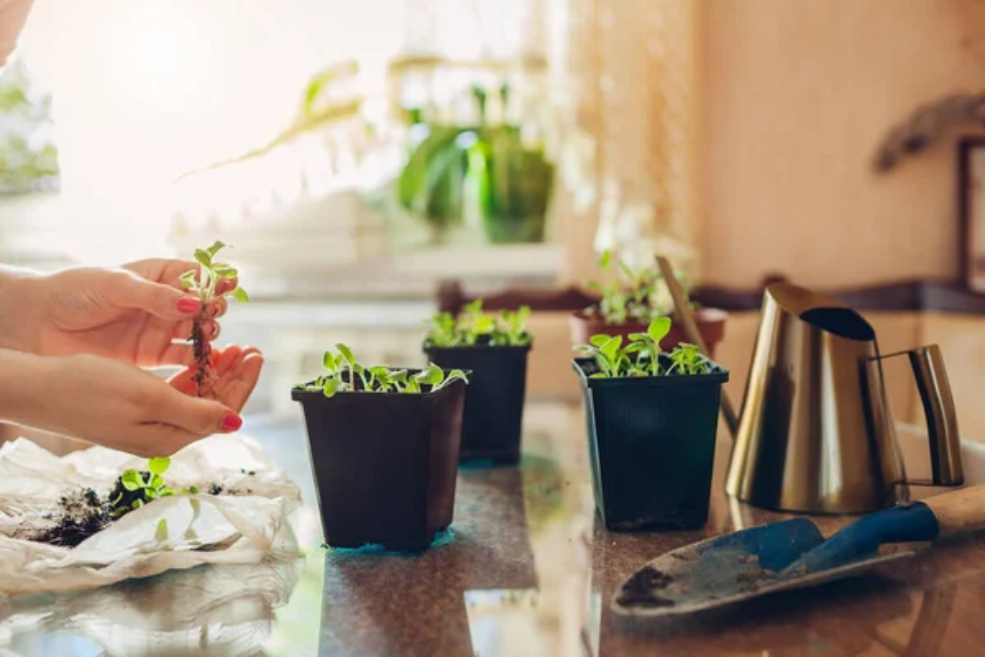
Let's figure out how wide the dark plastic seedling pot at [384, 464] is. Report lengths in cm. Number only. 10.3
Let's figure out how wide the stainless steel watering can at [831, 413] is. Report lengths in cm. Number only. 18.3
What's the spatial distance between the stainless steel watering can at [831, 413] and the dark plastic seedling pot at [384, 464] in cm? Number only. 32.6
